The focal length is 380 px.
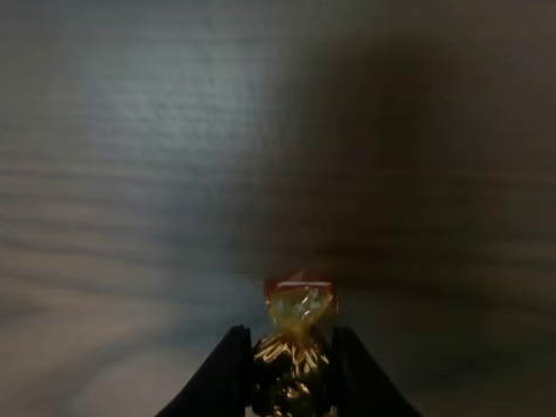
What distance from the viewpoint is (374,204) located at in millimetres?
114

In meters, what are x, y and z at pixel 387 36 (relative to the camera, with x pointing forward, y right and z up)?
(0.103, 0.030, 0.047)

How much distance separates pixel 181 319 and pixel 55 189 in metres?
0.057

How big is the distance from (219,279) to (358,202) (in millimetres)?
51

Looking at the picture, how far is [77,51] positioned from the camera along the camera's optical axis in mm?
111

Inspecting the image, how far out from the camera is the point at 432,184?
111mm

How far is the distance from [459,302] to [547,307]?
0.028m

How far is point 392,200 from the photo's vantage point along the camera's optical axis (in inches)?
4.44

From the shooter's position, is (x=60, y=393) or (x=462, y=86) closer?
(x=462, y=86)

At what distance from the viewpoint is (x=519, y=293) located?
4.57 inches

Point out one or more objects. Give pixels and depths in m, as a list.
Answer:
- gold candy (299, 312): 0.092 m

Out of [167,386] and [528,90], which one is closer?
[528,90]

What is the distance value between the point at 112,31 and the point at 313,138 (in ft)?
0.208

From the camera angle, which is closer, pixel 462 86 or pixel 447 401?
pixel 462 86

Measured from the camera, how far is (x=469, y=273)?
0.380ft

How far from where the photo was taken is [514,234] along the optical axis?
0.367 ft

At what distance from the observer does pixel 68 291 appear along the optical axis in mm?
129

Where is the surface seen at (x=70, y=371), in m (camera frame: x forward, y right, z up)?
(0.137, -0.073, -0.057)
